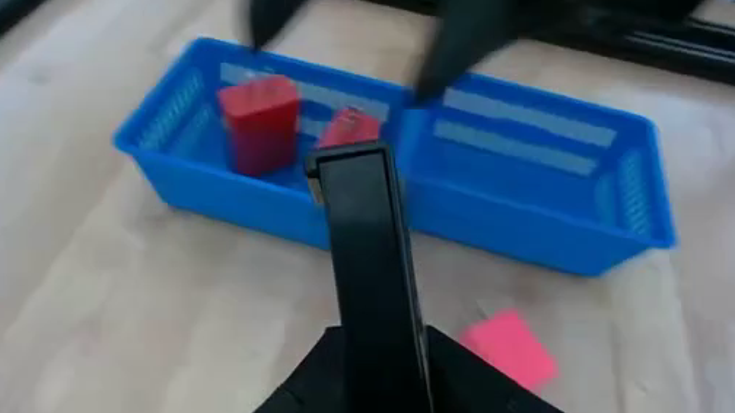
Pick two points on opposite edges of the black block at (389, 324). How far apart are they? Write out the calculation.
Physical size ≈ 1.4 cm
Endpoints: (344, 330), (421, 320)
Size in the image = √((421 − 344)² + (330 − 320)²) = 78 px
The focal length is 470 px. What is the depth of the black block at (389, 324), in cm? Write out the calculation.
Distance = focal length × physical size ÷ size in the image = 470 × 1.4 ÷ 78 = 8.4 cm
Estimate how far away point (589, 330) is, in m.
0.280
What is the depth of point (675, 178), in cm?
36.2
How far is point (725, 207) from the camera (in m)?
0.349
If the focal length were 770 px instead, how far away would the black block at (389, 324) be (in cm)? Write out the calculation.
Distance = focal length × physical size ÷ size in the image = 770 × 1.4 ÷ 78 = 13.8 cm
